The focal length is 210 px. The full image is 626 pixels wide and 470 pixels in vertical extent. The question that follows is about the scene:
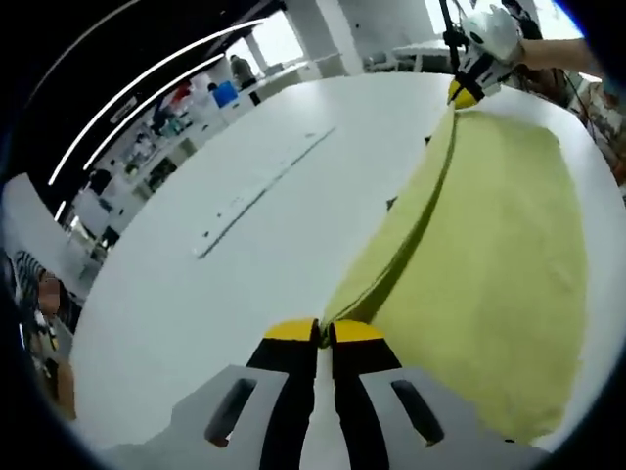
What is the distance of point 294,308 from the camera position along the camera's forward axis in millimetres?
151

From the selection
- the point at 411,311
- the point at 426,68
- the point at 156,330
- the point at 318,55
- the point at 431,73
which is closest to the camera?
the point at 411,311

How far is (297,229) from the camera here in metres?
0.20

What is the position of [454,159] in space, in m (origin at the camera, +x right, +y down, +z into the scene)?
(0.145, -0.079, 0.185)

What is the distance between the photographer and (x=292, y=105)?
53.1 centimetres

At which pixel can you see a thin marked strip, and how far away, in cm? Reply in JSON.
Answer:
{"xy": [264, 186], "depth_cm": 27.5}

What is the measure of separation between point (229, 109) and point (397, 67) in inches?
77.93

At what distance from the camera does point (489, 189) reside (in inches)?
5.72

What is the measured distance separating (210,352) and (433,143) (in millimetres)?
322

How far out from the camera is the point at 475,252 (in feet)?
0.40

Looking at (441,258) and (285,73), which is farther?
(285,73)

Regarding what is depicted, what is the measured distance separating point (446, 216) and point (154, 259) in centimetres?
42.9

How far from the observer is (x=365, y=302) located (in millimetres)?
129

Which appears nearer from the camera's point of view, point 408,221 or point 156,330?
point 408,221

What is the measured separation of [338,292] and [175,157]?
4.84m

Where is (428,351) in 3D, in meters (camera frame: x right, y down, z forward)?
(0.064, 0.071, 0.097)

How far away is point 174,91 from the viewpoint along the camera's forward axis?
12.450ft

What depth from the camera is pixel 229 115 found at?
69.09 inches
